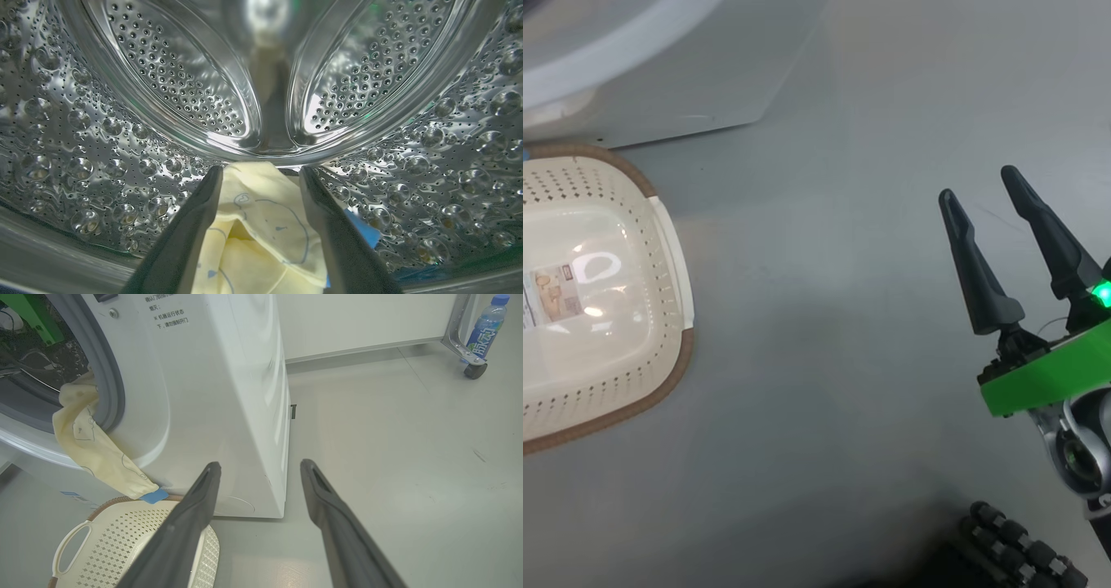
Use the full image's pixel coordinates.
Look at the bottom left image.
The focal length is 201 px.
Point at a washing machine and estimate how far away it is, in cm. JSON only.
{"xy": [229, 396], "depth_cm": 21.4}
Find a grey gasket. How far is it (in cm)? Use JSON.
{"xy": [110, 380], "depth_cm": 23.8}
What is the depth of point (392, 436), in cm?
55.9
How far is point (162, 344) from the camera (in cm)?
17.9
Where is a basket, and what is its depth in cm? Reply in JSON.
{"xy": [122, 538], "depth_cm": 48.4}
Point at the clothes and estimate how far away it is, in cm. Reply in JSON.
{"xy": [93, 453], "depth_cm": 33.1}
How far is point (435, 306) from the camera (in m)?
0.625
